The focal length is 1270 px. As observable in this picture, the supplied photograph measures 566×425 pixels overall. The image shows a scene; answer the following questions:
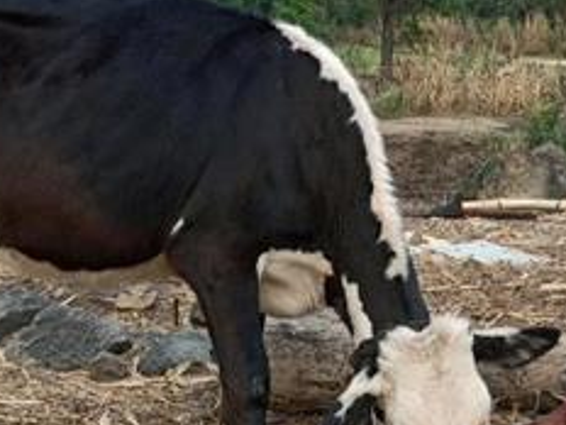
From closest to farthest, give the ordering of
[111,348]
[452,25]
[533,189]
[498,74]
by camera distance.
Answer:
[111,348] → [533,189] → [498,74] → [452,25]

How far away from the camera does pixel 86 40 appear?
4.20 m

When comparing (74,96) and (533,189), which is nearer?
(74,96)

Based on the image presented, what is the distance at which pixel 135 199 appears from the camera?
408 centimetres

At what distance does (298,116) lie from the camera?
3.99 meters

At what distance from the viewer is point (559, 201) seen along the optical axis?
9.13m

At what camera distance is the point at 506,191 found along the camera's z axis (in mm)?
10152

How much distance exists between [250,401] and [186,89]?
993 mm

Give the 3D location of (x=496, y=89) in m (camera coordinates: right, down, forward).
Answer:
(2.75, -1.60, 16.34)

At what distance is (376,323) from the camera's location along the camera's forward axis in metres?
3.94

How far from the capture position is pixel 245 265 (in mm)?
3970

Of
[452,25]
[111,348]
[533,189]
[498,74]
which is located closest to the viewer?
[111,348]

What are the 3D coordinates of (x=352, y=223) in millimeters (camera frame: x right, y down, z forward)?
(216, 34, 3967)

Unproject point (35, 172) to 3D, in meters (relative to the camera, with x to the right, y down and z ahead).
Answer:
(-0.76, -0.12, 4.13)

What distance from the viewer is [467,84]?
648 inches

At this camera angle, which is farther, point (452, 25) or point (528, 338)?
point (452, 25)

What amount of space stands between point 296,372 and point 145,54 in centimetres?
142

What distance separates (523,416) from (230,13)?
6.36 ft

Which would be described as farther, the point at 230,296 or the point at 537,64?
the point at 537,64

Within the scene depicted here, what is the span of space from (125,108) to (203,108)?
0.25m

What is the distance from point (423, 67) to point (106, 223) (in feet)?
43.9

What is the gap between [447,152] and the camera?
13.2 meters
